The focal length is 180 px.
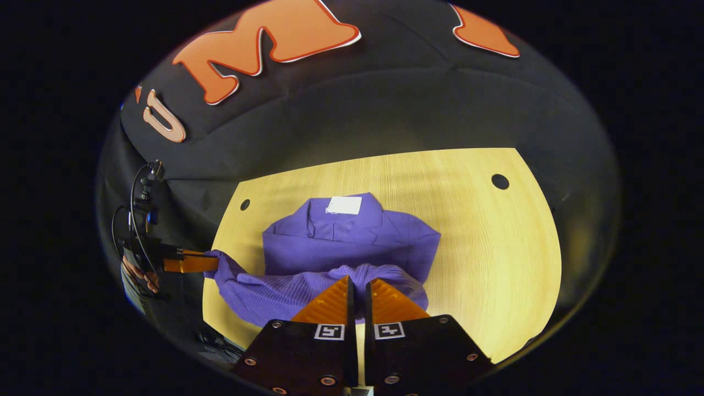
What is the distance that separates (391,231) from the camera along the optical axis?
0.370 metres

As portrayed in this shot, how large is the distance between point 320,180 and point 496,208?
502mm

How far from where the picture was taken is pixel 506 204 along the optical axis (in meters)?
0.315

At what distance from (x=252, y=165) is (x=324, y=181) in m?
0.276

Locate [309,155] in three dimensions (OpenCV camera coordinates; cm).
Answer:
(-13.1, -16.4, 50.6)

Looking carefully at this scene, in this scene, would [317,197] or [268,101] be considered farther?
[317,197]

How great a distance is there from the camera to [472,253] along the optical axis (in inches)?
11.34

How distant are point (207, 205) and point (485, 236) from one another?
1177 mm

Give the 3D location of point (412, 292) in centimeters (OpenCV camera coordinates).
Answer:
(5.0, 8.5, 12.7)

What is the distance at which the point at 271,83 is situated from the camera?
0.772 ft

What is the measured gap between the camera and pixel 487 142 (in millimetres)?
368

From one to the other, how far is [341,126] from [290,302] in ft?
1.301

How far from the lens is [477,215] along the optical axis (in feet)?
1.086

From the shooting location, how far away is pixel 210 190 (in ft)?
2.265

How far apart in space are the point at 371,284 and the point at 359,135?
0.393 metres

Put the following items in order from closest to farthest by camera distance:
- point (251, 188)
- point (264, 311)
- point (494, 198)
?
point (264, 311) < point (494, 198) < point (251, 188)

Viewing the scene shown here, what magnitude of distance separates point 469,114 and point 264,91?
1.449ft

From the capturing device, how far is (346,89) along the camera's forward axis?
0.887 ft

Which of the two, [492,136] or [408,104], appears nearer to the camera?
[408,104]

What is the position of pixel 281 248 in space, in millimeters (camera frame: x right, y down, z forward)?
(-182, 131, 413)

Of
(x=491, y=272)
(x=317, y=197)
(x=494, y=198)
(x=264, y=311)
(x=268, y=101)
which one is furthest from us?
(x=317, y=197)

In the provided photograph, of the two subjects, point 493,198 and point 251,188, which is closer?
point 493,198

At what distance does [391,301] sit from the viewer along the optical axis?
96mm
